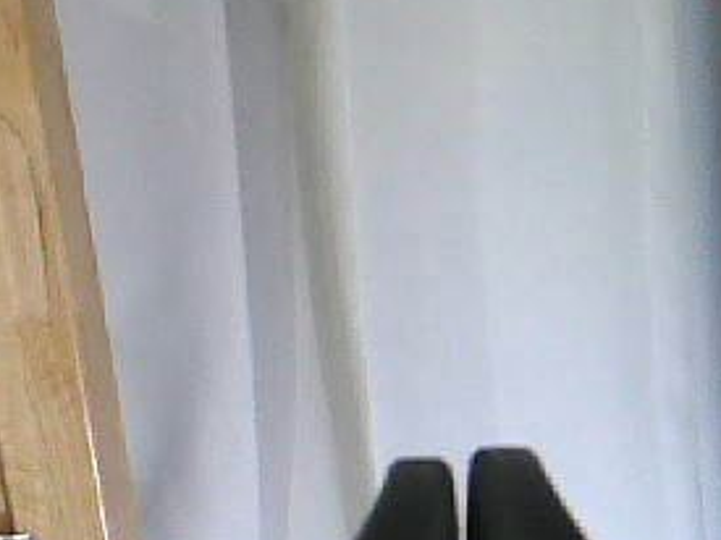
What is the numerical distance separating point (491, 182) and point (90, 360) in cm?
28.6

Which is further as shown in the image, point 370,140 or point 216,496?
point 216,496

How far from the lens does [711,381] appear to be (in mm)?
1003

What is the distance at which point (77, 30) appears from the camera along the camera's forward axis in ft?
2.92

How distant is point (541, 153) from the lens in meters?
0.87

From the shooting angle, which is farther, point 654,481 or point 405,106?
point 654,481

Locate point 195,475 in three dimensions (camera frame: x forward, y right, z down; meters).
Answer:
(0.958, -0.118, 0.148)

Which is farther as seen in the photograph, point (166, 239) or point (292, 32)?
point (166, 239)

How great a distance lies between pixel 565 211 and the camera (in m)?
0.88

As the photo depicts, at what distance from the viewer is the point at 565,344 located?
90.6 centimetres

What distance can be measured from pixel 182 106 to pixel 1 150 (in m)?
0.17

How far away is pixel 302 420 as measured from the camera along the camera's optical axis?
0.94m

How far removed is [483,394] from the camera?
3.015 ft

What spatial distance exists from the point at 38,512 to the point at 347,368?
21.4 cm

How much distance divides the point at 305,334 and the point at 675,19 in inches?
13.17

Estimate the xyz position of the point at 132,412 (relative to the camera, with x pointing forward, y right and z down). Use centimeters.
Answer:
(94.8, -16.1, 10.2)

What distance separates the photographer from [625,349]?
0.90 meters

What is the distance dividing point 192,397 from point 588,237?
30.7 centimetres

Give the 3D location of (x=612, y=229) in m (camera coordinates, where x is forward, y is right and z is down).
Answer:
(0.881, 0.173, -0.028)

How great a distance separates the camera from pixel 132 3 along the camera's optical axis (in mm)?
885

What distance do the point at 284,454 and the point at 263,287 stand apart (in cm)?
12.4
